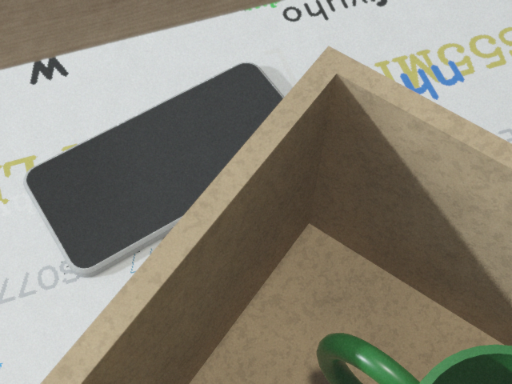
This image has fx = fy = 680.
In camera coordinates, the surface at (110, 173) has a depth of 34.5 centimetres.
The surface at (346, 334) and the phone at (147, 169) sit about 14.8 centimetres from each other.
The scene depth at the phone at (147, 169) is 34.7 centimetres.
